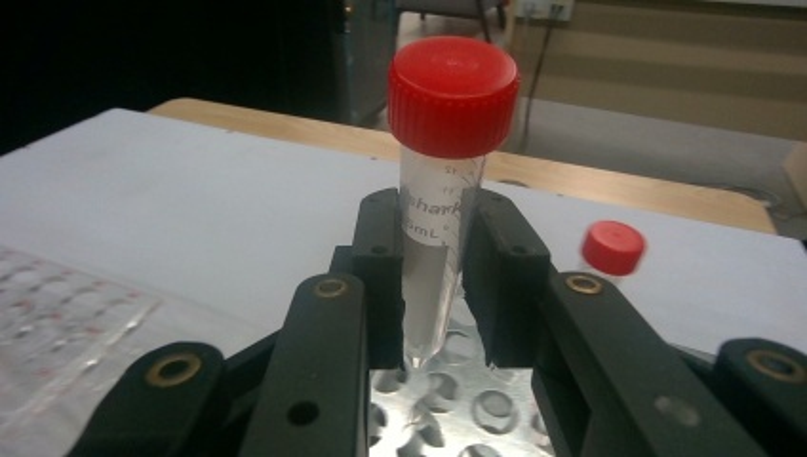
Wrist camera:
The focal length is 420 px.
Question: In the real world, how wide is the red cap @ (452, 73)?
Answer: 0.8in.

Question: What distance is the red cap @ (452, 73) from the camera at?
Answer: 2.6in.

